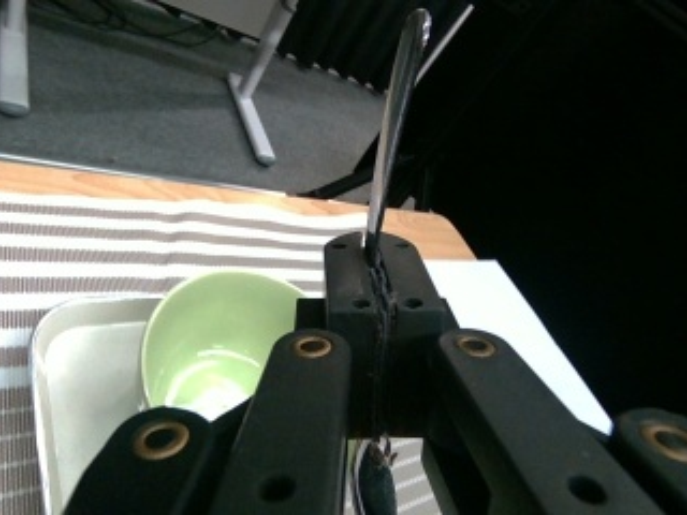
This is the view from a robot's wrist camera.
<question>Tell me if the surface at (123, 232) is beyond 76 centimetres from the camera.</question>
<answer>no</answer>
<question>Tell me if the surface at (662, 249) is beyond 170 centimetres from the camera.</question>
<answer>no</answer>
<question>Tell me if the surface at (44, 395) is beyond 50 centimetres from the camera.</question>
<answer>no</answer>
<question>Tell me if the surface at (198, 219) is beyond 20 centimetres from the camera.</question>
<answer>yes</answer>
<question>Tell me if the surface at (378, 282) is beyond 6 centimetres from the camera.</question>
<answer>yes</answer>
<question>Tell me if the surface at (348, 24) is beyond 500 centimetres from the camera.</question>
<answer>no</answer>
